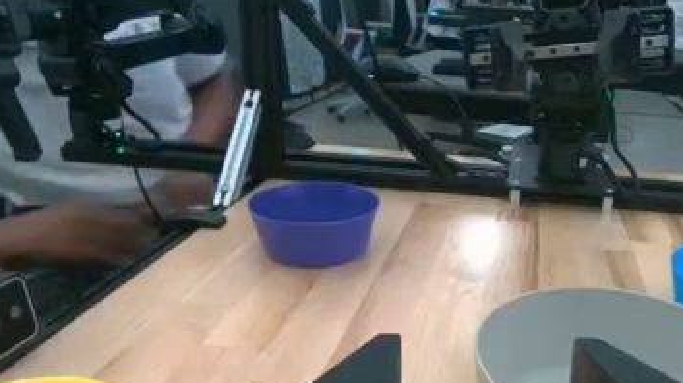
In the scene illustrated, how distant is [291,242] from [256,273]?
0.04m

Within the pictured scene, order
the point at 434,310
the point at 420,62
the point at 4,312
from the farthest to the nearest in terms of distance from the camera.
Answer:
the point at 420,62, the point at 434,310, the point at 4,312

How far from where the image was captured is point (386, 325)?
459 mm

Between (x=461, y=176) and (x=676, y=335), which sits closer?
(x=676, y=335)

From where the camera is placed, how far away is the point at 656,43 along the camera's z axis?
0.52 m

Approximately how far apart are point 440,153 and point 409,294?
30.5cm

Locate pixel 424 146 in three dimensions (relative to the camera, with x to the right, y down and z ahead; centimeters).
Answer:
(10.3, -5.5, 76.8)

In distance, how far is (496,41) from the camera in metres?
0.57

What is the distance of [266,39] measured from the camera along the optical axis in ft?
2.38

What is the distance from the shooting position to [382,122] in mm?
782

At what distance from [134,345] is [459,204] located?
390 millimetres

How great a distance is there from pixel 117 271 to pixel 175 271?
4.4 centimetres

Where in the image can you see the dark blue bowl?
(312, 221)

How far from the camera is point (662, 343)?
35.4 cm

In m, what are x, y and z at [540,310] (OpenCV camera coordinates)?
(0.123, 0.074, 0.372)

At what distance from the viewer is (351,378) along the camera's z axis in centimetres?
8.3

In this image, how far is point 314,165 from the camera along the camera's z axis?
805 mm

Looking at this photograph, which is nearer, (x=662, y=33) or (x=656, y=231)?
(x=662, y=33)
